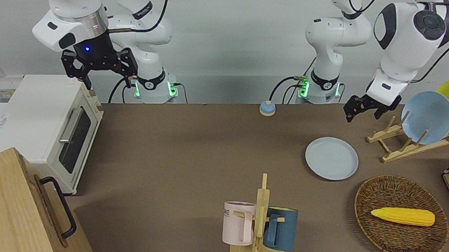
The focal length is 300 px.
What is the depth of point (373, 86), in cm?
73.4
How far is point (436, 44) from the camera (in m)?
0.638
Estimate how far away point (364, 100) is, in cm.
83.3
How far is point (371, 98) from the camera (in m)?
0.810
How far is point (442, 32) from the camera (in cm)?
62.4
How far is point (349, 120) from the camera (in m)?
0.908
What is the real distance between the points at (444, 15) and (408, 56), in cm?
14.6
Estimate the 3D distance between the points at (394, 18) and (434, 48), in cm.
11.1
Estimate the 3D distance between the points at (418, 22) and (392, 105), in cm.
28.7
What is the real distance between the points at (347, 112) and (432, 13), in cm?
30.3
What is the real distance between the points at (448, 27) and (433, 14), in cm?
10.0
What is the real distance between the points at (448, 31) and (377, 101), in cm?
21.2
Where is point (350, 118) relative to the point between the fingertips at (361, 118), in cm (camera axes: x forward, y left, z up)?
-2.8, 4.5, -0.2
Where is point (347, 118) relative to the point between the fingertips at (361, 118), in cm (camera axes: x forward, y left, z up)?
-2.5, 5.3, -0.2
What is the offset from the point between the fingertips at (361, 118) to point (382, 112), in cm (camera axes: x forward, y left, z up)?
-2.9, -5.0, 1.4
